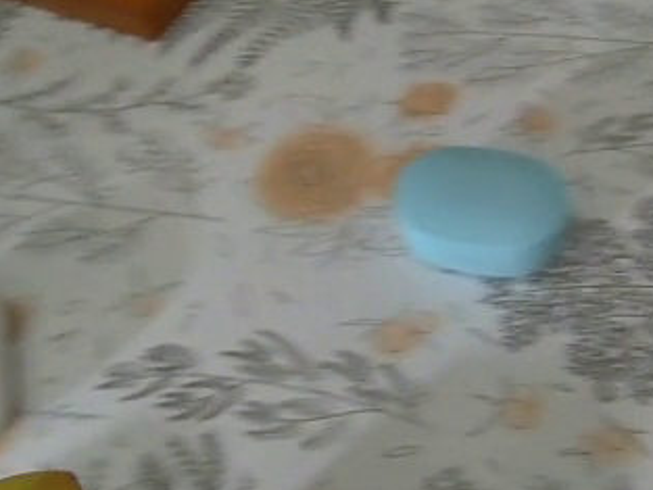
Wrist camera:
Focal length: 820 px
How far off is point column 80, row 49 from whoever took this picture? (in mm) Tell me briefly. Point column 80, row 49 appears at a camera distance of 381 millimetres.
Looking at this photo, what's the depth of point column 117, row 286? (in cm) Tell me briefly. The range from the camera to point column 117, row 286 is 30.5 centimetres.
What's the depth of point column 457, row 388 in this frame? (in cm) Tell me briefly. The distance from the camera to point column 457, row 388 is 25.8 centimetres.
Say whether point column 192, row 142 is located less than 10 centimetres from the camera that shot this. No.
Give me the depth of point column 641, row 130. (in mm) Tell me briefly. In this image, the depth of point column 641, row 130 is roughly 300 millimetres.
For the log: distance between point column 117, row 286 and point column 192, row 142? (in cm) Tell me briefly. From point column 117, row 286 to point column 192, row 142 it is 6.7 centimetres.
